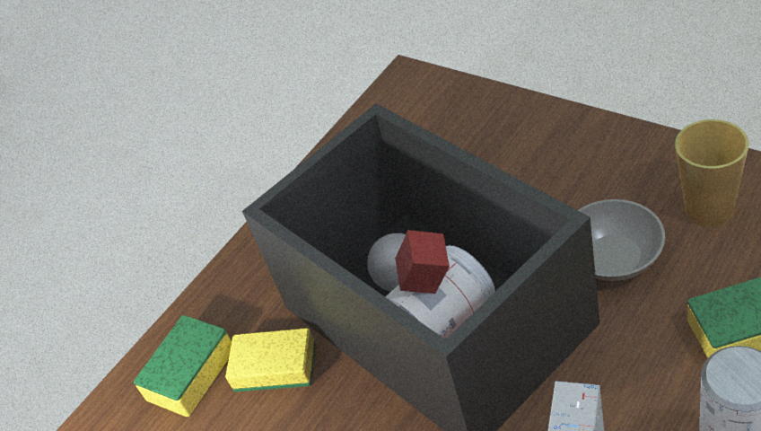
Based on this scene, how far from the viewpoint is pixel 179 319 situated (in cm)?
114.7

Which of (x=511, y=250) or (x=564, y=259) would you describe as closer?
(x=564, y=259)

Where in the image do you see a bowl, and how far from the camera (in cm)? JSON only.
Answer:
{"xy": [624, 238], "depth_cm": 113.4}

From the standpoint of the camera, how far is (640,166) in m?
1.208

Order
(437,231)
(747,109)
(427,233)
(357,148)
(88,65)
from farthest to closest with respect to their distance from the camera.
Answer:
(88,65), (747,109), (437,231), (357,148), (427,233)

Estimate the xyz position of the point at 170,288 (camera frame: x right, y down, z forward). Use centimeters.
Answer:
(-45.7, 15.9, 218.5)

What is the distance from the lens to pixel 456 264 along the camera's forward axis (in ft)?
3.454

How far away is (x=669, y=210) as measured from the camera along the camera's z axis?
45.37 inches

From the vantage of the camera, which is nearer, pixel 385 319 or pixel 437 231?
pixel 385 319

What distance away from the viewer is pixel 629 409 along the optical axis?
993 mm

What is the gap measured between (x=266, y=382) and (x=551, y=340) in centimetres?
31.2

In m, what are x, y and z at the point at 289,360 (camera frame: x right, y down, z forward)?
(-0.099, 0.157, 1.085)

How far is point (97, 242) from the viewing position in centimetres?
233.4

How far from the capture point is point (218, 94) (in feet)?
8.595

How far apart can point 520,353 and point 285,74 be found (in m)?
1.763

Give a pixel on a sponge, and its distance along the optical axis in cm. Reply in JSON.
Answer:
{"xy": [271, 360], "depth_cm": 109.0}

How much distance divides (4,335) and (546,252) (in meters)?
1.617

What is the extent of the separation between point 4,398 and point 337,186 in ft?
4.160

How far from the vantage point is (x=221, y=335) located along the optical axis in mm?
1118
